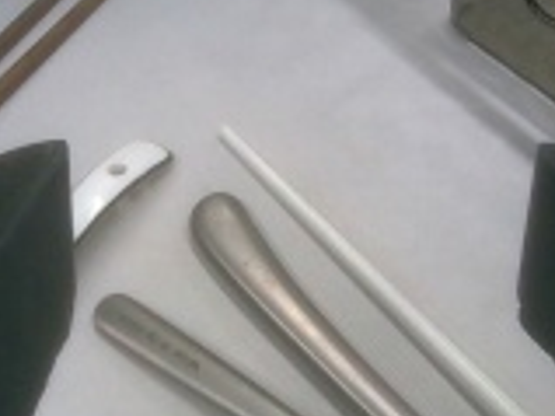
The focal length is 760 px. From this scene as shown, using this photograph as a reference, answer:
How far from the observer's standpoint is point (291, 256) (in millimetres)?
229

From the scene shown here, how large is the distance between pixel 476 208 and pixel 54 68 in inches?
6.36

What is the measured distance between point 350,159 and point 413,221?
3.0 cm

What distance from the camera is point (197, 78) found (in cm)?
27.3

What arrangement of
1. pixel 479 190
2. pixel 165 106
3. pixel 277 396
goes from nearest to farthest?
pixel 277 396, pixel 479 190, pixel 165 106

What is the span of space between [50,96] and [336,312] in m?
0.134

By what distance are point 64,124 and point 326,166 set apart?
3.72 inches

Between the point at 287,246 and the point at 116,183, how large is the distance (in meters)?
0.056

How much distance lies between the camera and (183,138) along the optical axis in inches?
10.12

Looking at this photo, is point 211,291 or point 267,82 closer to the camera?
point 211,291

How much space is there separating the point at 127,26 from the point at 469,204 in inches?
5.81

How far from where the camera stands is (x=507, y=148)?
0.244 metres

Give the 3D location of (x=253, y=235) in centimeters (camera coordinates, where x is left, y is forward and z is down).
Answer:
(0.8, 22.9, 0.8)

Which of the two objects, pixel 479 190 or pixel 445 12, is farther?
pixel 445 12

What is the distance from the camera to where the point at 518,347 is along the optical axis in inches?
8.20

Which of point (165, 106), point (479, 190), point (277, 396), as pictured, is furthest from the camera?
point (165, 106)

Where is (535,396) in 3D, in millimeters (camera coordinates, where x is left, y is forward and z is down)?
(-65, 201, 47)

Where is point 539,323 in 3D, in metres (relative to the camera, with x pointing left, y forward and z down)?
(-0.033, 0.099, 0.014)

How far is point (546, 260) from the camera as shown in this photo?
0.315ft

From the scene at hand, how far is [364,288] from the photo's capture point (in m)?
0.221

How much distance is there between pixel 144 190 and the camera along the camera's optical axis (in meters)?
0.246

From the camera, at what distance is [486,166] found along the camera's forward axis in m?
0.241

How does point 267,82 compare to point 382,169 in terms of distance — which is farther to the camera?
point 267,82
